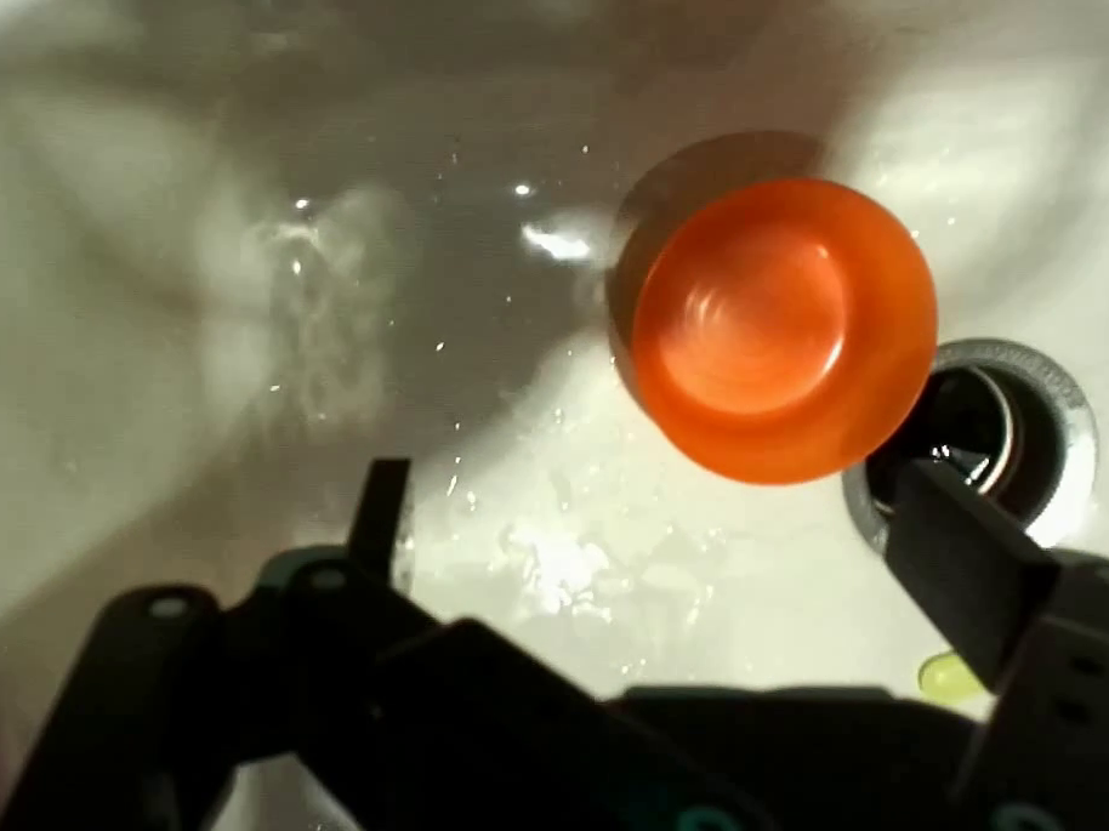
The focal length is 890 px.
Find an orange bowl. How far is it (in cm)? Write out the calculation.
Location: (783, 326)
Endpoints: (715, 472), (852, 189)
Apparent size = √((852 - 715)² + (472 - 189)²) = 314 px
Physical size ≈ 12.4 cm
Depth = focal length · physical size / apparent size = 890 · 12.4 / 314 = 35.1 cm
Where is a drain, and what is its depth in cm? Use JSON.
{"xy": [1062, 443], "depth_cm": 38.5}
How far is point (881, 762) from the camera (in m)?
0.09
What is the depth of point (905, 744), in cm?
8.9
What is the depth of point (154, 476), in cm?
33.8
